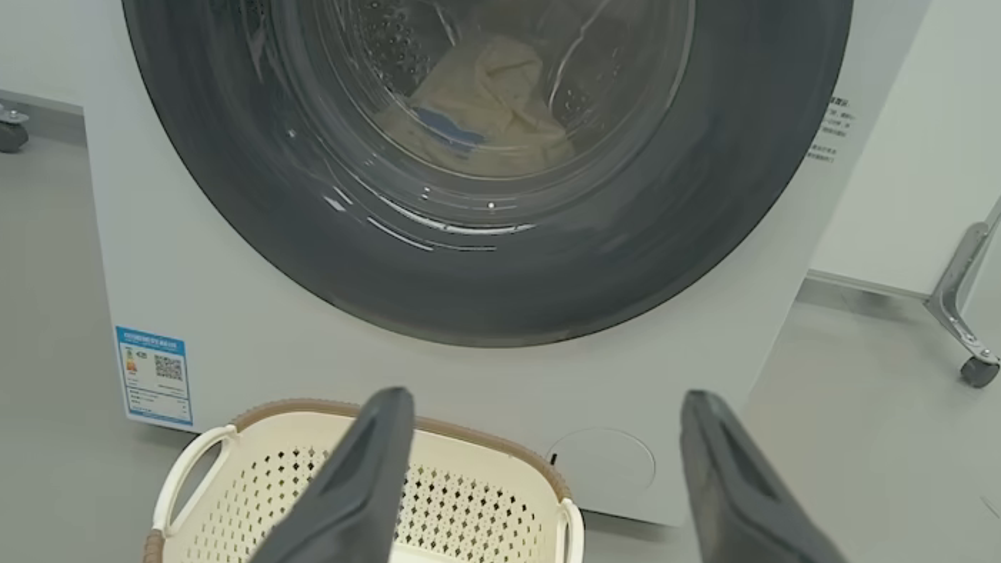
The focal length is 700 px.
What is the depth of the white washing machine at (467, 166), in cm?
52.7
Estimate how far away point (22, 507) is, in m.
0.59
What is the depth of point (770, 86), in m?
0.44
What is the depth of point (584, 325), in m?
0.53
